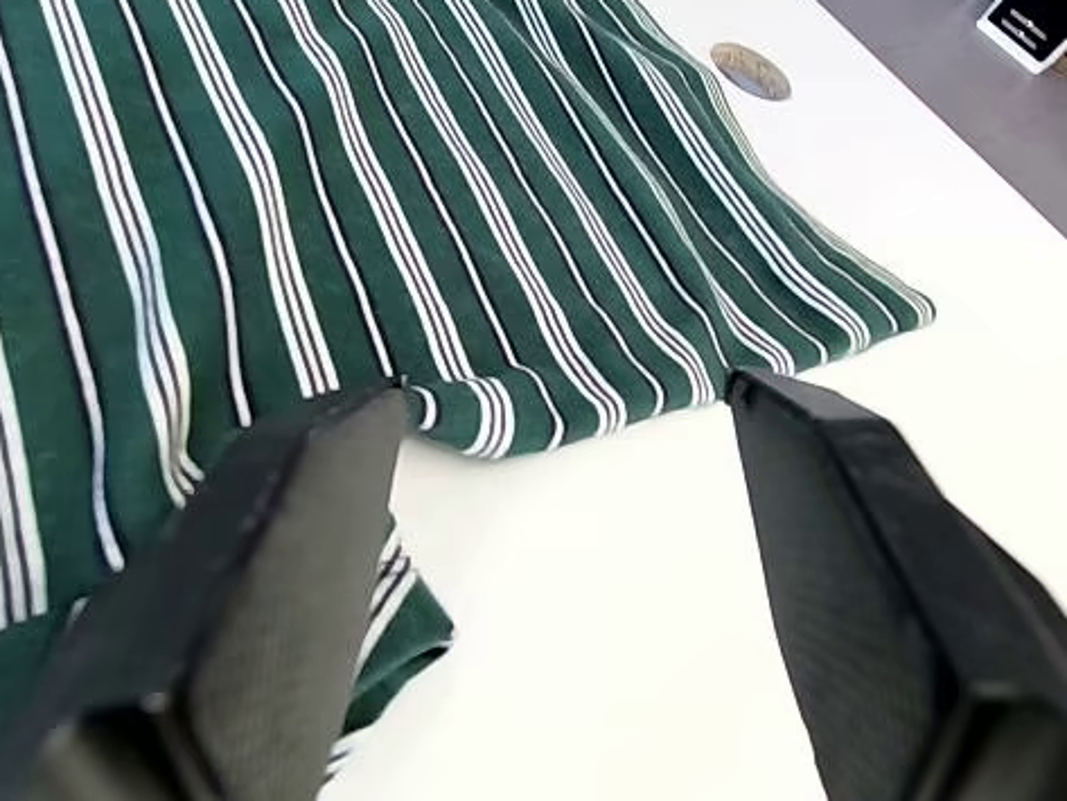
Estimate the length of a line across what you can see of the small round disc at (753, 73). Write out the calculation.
Real span ≈ 5.2 cm
Edges: (714, 47), (789, 97)
Apparent span = √((789 − 714)² + (97 − 47)²) = 90 px
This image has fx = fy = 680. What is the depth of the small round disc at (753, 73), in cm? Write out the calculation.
Depth = focal length × real span / apparent span = 680 × 5.2 / 90 = 39.3 cm
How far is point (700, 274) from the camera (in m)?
0.263
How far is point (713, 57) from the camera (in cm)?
38.2
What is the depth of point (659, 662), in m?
0.172
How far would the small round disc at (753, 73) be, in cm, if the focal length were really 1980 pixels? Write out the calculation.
Depth = focal length × real span / apparent span = 1980 × 5.2 / 90 = 114.4 cm
